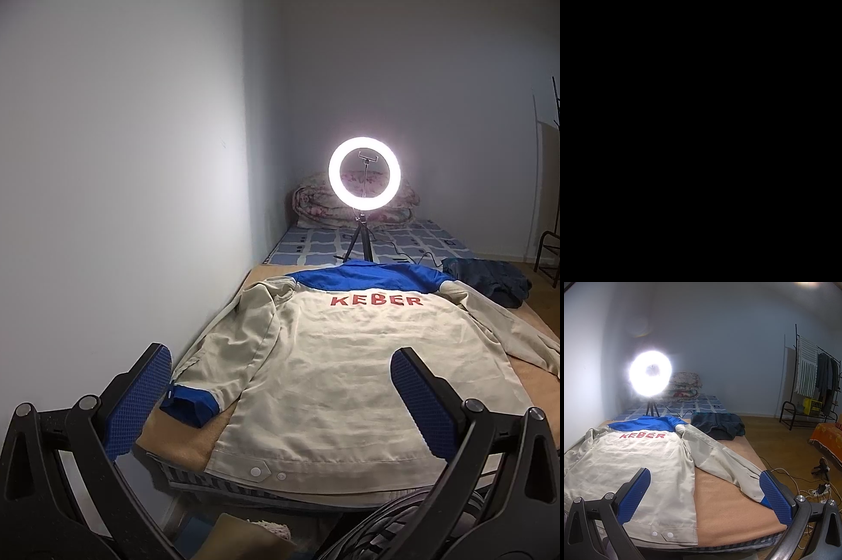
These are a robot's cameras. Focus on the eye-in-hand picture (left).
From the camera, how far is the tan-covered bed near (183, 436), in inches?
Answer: ~14.4 inches.
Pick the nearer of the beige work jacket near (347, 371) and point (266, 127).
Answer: The beige work jacket near (347, 371).
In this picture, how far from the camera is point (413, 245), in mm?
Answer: ~1139 millimeters.
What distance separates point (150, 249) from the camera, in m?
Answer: ~0.420 meters.
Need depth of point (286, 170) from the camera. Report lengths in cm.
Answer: ~141.8 centimeters.
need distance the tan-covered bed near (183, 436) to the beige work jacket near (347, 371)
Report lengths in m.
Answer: ~0.306 meters.
